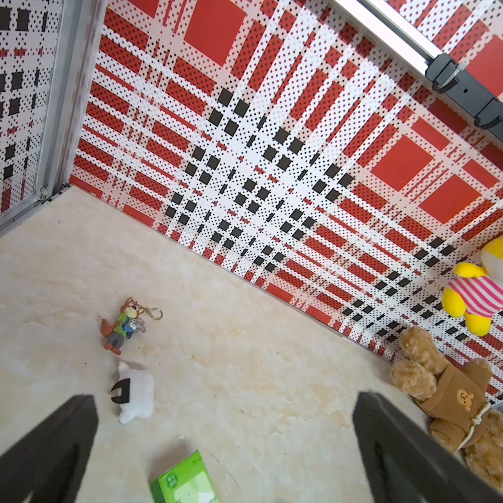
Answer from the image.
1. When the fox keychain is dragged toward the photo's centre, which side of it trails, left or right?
left
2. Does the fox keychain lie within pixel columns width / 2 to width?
no
